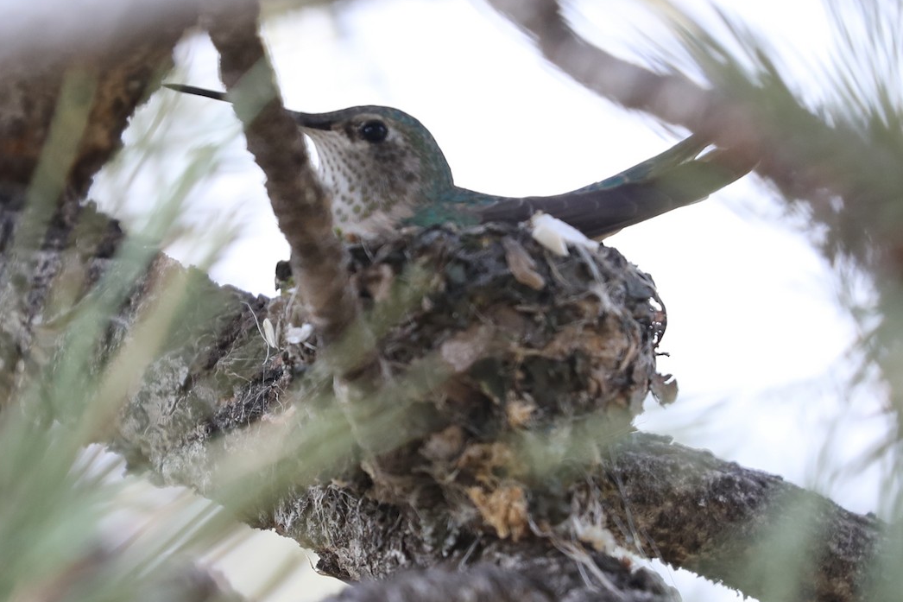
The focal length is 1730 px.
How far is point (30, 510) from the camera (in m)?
0.111
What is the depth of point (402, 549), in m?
0.146
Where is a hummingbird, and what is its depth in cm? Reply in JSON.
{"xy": [425, 186], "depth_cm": 20.8}
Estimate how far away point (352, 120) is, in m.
0.208
